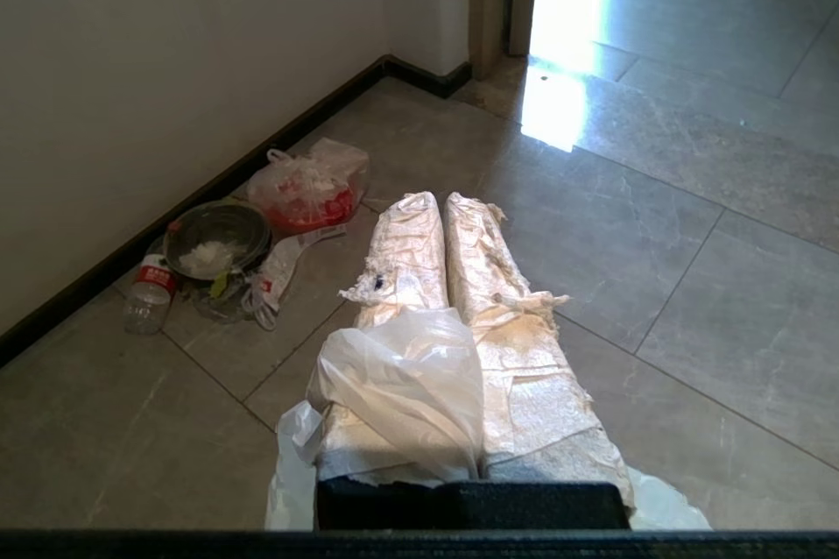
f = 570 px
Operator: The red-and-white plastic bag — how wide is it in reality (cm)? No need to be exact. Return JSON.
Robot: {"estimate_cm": 13}
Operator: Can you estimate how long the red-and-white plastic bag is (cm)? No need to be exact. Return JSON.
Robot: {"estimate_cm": 22}
